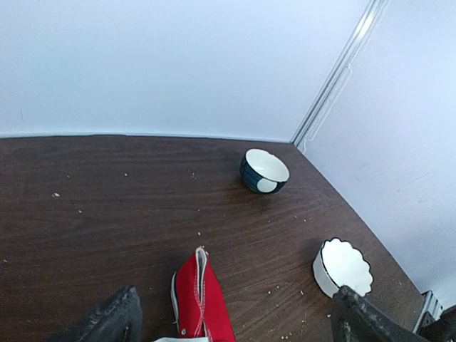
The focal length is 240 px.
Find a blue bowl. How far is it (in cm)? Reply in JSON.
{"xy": [258, 178], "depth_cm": 49.2}
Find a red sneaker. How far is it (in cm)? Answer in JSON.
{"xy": [197, 297], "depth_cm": 24.9}
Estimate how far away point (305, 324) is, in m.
0.33
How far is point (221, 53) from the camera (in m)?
0.52
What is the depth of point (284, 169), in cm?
55.1
